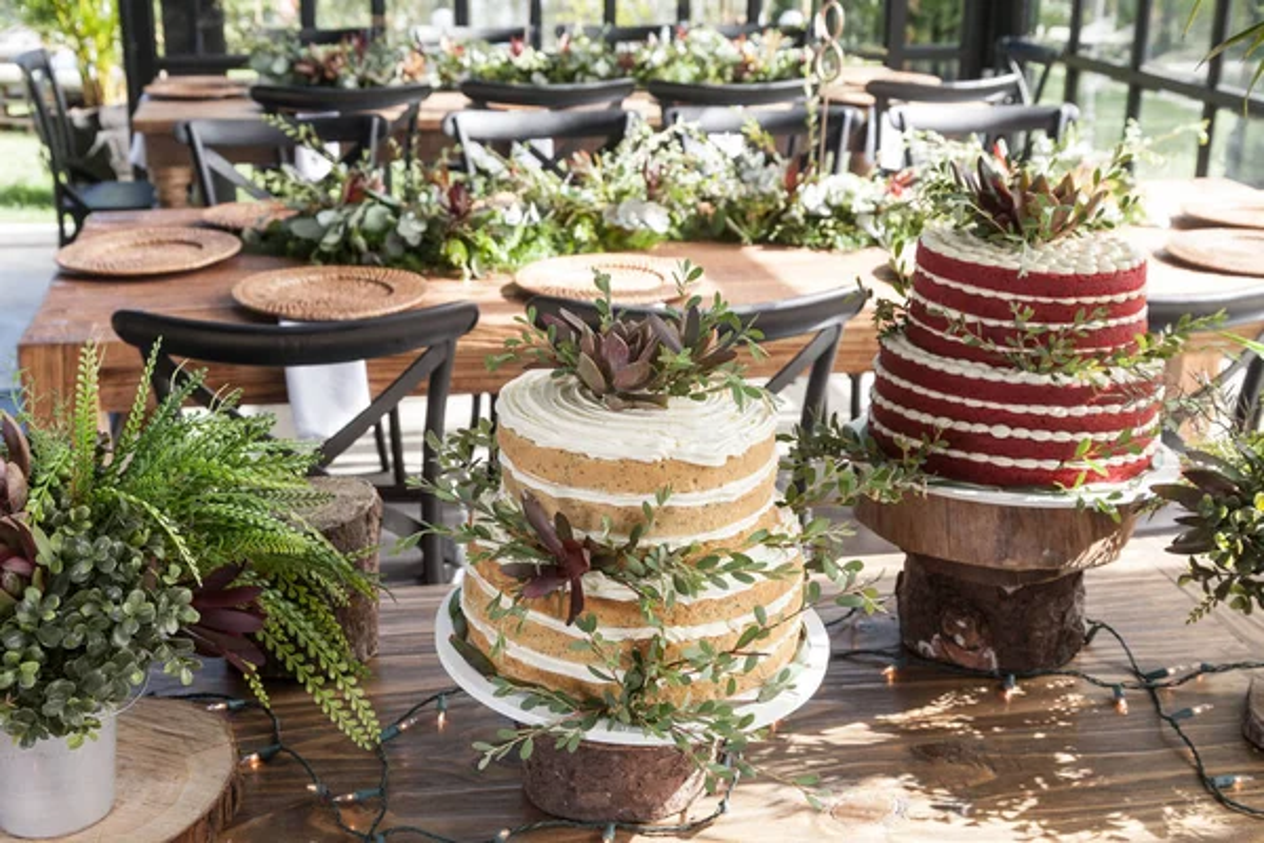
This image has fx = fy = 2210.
Q: The red velvet cake at [1010, 395]: less than 100 cm from camera?
(a) Yes
(b) No
A: (b) No
Q: Does the wooden log cake stand at [995, 576] lie farther from the camera than the green leafy garland at [571, 207]?
(a) Yes
(b) No
A: (b) No
Q: Judging from the image, how far is the wooden log cake stand at [995, 576] from the white cake plate at [628, 734]?
(a) 45 cm
(b) 21 cm
A: (a) 45 cm
Q: So how far away from us is the three-tier naked cake at [614, 506] in this picture?
(a) 77 cm
(b) 169 cm
(c) 114 cm
(d) 51 cm
A: (b) 169 cm
Q: Check: the white cake plate at [628, 734] nearer than 300 cm to camera?
(a) No
(b) Yes
A: (b) Yes
Q: Depth of the tree stump slice at [999, 534] from the viewer?
(a) 808 cm
(b) 1649 cm
(c) 194 cm
(d) 396 cm
A: (c) 194 cm
